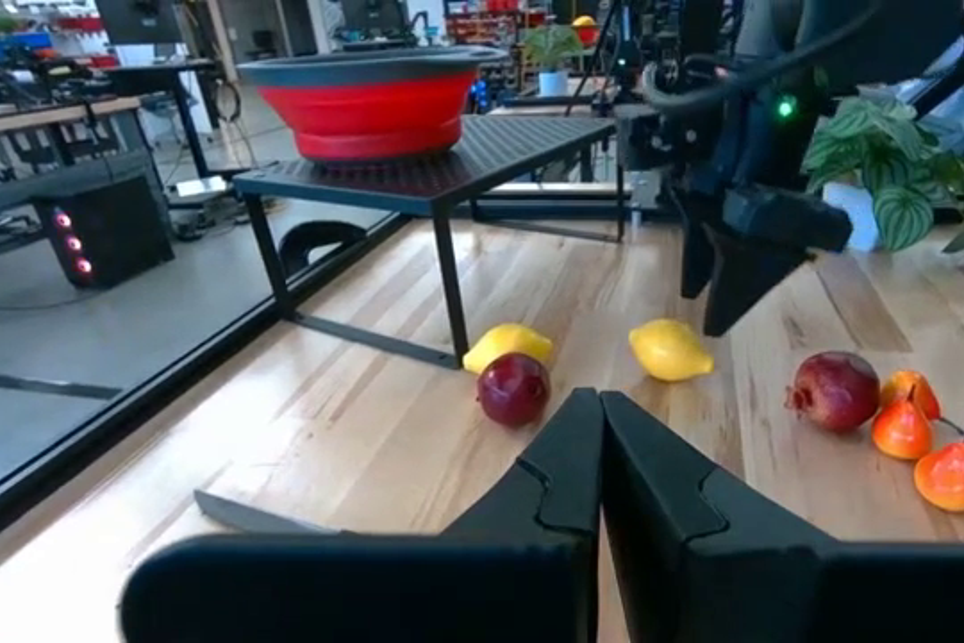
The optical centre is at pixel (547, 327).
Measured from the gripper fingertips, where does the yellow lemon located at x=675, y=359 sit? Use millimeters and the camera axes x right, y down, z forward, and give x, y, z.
81, 4, 298

